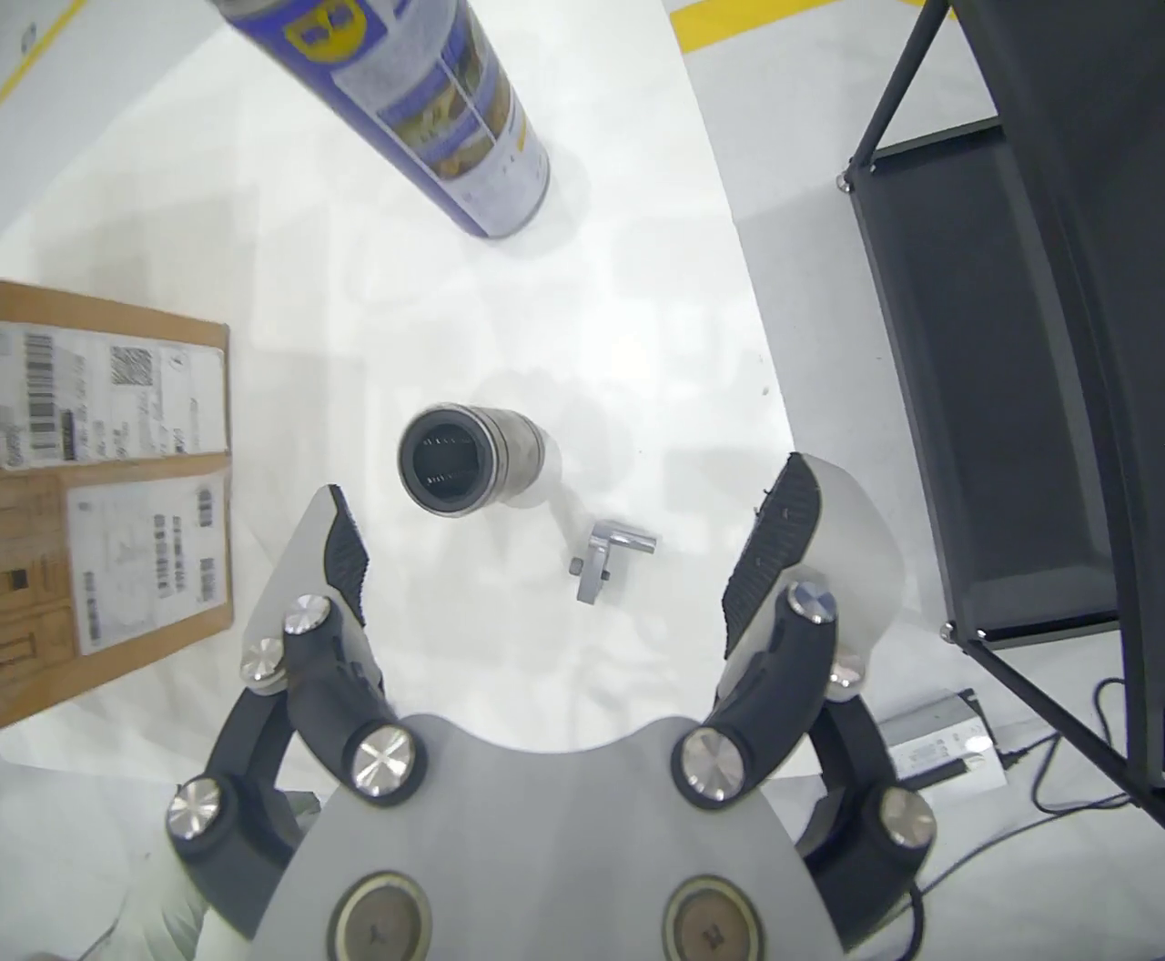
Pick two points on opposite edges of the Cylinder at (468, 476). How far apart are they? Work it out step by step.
Physical span ≈ 4.8 cm
Endpoints: (464, 514), (476, 408)
Span in pixels = √((476 - 464)² + (514 - 408)²) = 107 px
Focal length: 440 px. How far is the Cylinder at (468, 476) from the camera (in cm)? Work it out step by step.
Distance from the camera = focal length × physical span / span in pixels = 440 × 4.8 / 107 = 19.7 cm
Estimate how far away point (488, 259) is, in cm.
25.5
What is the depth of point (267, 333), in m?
0.301
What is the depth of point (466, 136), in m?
0.174
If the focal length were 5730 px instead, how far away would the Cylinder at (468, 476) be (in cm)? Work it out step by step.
Distance from the camera = focal length × physical span / span in pixels = 5730 × 4.8 / 107 = 257.0 cm
